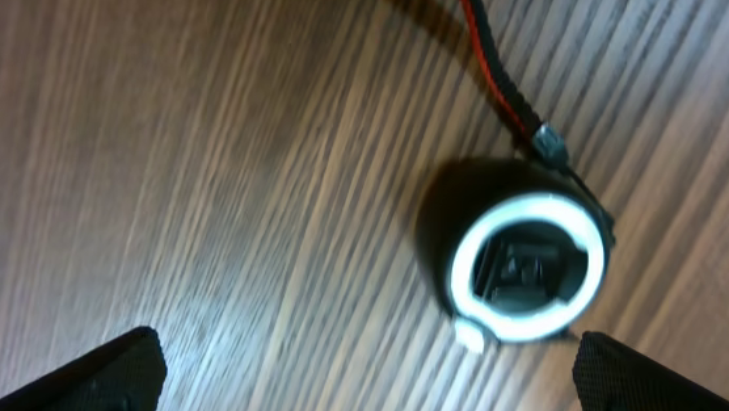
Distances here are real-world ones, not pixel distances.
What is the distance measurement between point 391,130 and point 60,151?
105mm

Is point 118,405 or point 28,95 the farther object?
point 28,95

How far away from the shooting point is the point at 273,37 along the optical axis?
0.418 feet

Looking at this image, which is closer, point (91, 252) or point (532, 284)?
point (532, 284)

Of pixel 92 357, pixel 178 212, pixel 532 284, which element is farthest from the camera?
pixel 178 212

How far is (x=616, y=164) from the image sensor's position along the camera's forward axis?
5.79 inches

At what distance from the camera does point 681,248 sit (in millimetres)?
159

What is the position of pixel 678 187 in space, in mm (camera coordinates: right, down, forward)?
(114, -7, 151)

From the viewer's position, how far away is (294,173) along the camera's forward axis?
14.1 cm

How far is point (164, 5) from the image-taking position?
0.403 ft

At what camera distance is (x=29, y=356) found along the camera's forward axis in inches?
6.11

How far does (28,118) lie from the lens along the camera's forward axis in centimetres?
13.0

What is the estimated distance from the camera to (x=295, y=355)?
16.2 cm

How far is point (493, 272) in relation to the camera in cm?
11.8

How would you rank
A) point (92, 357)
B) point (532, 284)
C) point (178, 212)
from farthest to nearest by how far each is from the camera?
point (178, 212) → point (532, 284) → point (92, 357)

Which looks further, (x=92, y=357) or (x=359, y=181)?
(x=359, y=181)

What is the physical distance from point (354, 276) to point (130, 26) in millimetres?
106

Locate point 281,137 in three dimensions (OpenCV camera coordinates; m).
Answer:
(-0.027, -0.022, 0.137)

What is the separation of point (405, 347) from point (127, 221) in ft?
0.36

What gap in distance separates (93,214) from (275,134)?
0.07 metres

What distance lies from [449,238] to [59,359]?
0.483 feet

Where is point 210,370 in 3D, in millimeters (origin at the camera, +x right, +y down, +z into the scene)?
(-58, 62, 162)
